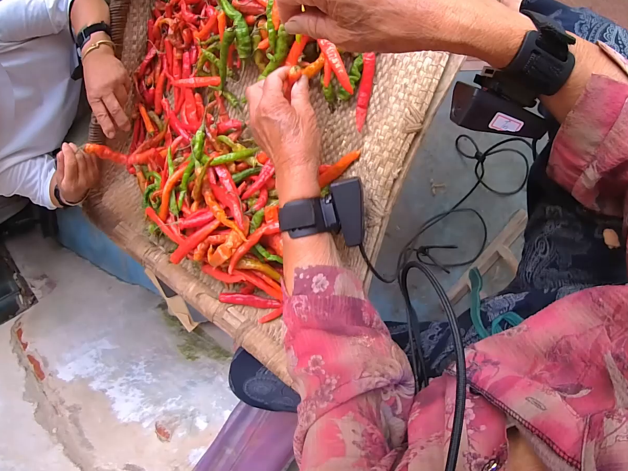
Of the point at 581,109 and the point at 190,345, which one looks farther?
the point at 190,345

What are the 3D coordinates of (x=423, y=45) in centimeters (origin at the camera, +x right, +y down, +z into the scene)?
(5.8, -10.7, 14.9)

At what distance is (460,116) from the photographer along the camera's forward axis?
17.9cm

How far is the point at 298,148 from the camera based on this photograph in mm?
310

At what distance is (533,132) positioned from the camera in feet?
0.58

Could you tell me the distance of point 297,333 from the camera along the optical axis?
0.30 m

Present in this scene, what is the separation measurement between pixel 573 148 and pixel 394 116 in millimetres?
207

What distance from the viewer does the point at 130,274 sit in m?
1.44

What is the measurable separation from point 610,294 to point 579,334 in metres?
0.04

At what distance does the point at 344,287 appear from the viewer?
0.32 meters

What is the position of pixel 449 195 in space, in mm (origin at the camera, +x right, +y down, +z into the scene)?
(294, -86, 654)

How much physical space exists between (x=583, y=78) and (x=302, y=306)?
0.29 m

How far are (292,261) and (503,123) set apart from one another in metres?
0.23

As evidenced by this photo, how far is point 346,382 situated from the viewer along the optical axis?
0.828ft

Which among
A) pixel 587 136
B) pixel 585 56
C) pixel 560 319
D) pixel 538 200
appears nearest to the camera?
pixel 585 56

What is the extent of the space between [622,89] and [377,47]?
15.6 centimetres

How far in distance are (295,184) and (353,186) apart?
5.9 cm

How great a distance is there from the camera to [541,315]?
8.54 inches

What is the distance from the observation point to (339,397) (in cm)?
24.1

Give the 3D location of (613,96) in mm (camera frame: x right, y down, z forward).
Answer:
(173, -81, 113)

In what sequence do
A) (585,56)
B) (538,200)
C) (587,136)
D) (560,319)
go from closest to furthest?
(585,56), (587,136), (560,319), (538,200)

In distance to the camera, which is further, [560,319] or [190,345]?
[190,345]

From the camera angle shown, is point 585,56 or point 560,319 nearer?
point 585,56
